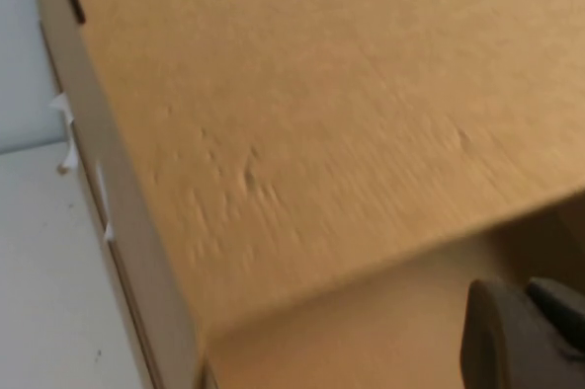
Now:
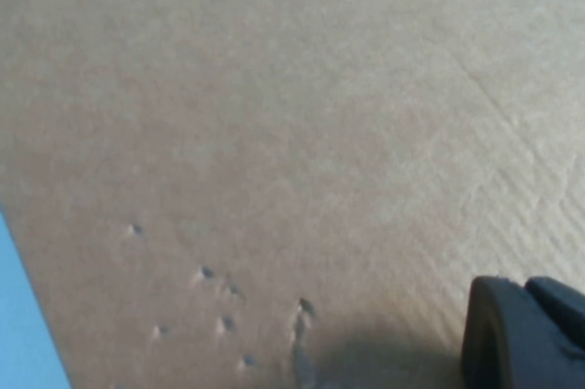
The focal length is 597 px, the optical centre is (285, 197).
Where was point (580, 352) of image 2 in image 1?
on the gripper
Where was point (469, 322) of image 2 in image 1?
on the gripper
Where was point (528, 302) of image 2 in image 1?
on the gripper
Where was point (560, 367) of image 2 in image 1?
on the gripper
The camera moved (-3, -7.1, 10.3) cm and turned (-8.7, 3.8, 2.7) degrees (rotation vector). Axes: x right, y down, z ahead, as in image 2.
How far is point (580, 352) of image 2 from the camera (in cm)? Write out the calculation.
Same point in image 1: it moves with the camera, so can't triangulate
Estimated depth ≈ 8.9 cm
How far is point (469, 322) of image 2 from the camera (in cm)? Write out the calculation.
Same point in image 1: it moves with the camera, so can't triangulate
Estimated depth ≈ 11.5 cm
